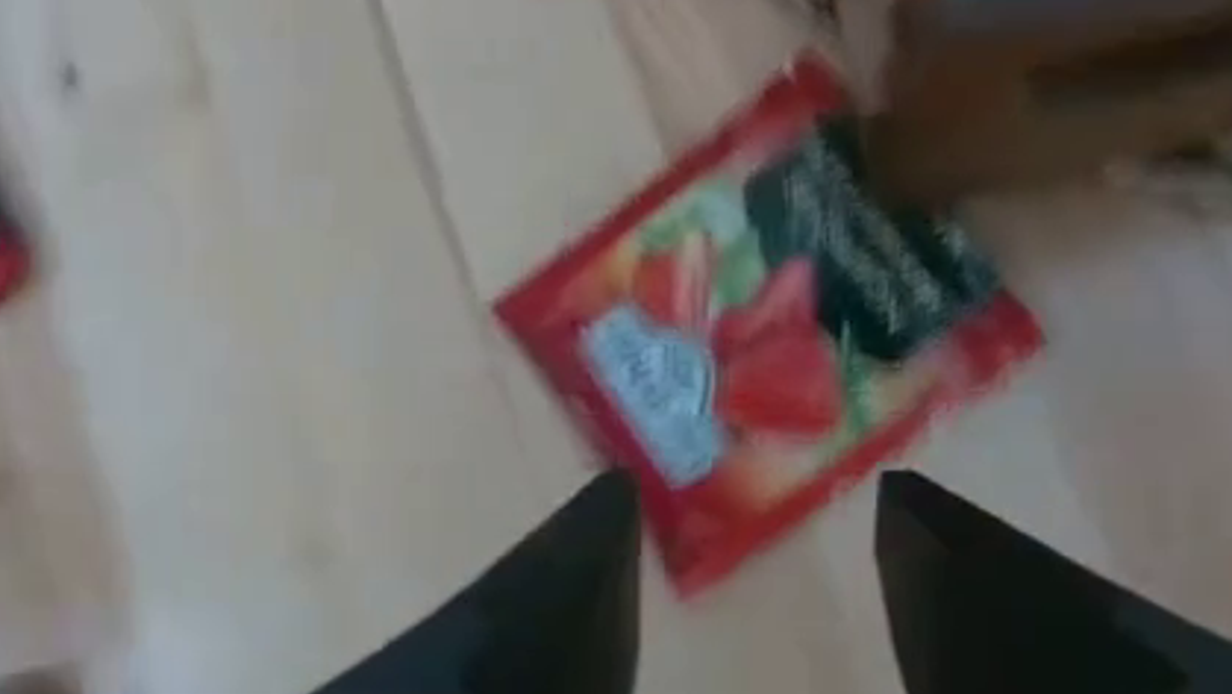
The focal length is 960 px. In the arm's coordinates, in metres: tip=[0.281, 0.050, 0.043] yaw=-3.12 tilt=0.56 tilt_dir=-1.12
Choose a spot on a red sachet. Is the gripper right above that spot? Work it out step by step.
Red sachet: pixel (768, 330)
Spot straight below the gripper: (810, 491)
Gap right in the picture ≈ -0.006 m
Gap up in the picture ≈ 0.028 m
Picture right, in the arm's axes = (cos(yaw), sin(yaw)) = (cos(-3.12), sin(-3.12)) = (-1.000, -0.022)
Picture up, in the arm's axes = (-sin(yaw), cos(yaw)) = (0.022, -1.000)
Move = gap right × picture right + gap up × picture up = -0.006 × (-1.000, -0.022) + 0.028 × (0.022, -1.000) = (0.007, -0.028) m
New position = tip + move = (0.281, 0.050) + (0.007, -0.028) = (0.288, 0.022) m
Distance to move = √(0.007² + (-0.028)²) = 0.029 m
Lined up (within 0.02 m)? 0.029 ≥ 0.02, so no
